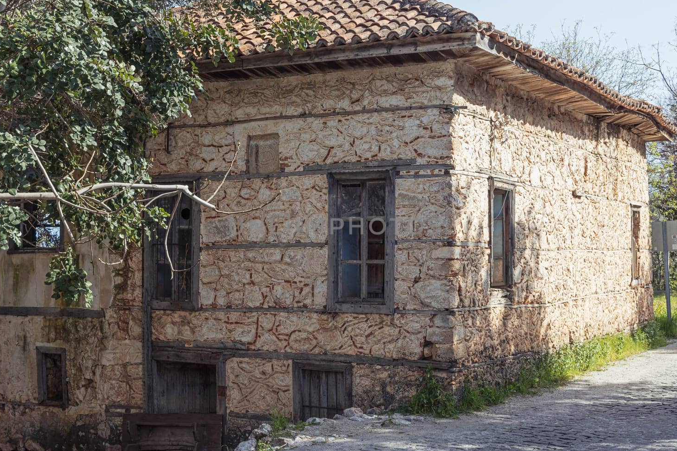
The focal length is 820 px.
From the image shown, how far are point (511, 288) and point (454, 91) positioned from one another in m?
2.73

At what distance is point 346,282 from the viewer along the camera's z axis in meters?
9.47

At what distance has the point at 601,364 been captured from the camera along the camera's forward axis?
12.4 metres

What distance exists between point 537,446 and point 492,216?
337cm

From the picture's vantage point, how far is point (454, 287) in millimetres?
8884

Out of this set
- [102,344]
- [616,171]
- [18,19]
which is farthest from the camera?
[616,171]

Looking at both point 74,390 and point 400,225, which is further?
point 74,390

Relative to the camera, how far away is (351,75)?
9381 millimetres

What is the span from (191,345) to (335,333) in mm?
1967

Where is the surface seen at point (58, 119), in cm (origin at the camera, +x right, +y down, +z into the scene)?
(-272, -103, 798)

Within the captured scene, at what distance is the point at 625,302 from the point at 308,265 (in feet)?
23.9

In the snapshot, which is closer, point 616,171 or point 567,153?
point 567,153

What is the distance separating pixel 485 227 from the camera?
957 centimetres

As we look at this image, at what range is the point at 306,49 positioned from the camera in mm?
8987

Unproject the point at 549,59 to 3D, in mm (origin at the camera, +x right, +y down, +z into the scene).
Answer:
(2500, -1969, 9723)

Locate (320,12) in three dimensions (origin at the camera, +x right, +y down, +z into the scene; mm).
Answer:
(-220, -2600, 9987)

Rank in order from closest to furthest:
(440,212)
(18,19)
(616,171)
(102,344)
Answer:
(18,19), (440,212), (102,344), (616,171)

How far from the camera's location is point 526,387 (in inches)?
399

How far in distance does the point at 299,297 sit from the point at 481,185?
247 cm

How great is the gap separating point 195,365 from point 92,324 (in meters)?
1.54

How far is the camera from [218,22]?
10549 mm

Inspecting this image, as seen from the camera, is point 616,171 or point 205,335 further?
point 616,171

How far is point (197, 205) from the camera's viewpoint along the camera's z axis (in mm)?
10200
